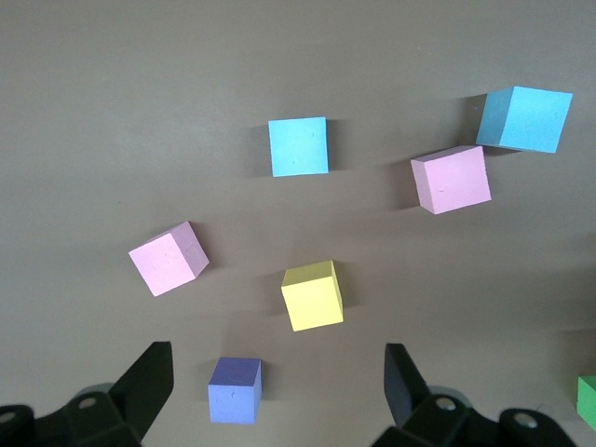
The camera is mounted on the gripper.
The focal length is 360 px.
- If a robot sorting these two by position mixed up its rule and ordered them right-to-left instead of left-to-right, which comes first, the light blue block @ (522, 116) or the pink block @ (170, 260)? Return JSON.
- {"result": "the light blue block"}
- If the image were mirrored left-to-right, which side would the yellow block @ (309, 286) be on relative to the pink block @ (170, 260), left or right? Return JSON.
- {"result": "left"}
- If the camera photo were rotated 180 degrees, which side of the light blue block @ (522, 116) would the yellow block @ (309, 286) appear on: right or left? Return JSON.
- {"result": "right"}
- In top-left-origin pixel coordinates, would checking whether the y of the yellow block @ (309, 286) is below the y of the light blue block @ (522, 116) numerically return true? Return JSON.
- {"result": "no"}
